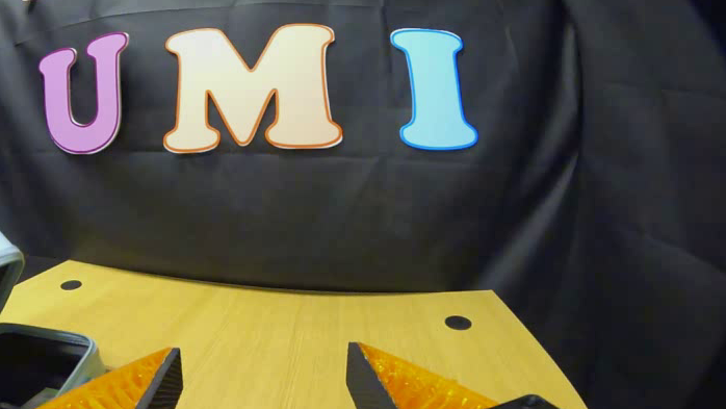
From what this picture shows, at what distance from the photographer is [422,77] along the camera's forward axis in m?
0.684

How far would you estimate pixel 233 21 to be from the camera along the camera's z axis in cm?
58.8

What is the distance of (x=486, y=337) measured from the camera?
596 mm

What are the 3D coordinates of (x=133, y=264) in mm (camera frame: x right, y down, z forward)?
(-546, 173, 653)

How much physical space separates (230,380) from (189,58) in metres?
0.707

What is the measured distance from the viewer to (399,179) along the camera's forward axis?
2.315 ft

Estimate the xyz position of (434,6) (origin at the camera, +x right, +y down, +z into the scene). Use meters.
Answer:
(0.216, -0.531, 0.668)

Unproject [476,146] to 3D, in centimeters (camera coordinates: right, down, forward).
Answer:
(26.9, -14.6, 72.5)

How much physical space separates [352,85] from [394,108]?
0.105m

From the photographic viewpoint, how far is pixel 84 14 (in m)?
0.480

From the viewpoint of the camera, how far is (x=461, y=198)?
742 mm

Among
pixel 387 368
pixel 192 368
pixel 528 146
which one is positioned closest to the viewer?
pixel 387 368

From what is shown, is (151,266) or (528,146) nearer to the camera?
(151,266)

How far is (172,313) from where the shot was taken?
53.8 centimetres

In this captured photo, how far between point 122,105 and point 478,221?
2.870 feet

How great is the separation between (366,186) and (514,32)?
620 mm

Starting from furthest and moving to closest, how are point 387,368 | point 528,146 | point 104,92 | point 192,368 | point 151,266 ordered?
point 528,146 → point 151,266 → point 104,92 → point 192,368 → point 387,368

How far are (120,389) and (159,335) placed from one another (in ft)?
1.612

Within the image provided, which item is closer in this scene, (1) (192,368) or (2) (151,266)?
(1) (192,368)

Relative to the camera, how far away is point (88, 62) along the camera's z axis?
0.511 meters

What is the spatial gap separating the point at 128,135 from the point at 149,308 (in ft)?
1.418

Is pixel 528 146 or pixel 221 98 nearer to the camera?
pixel 221 98

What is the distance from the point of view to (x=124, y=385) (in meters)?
0.088
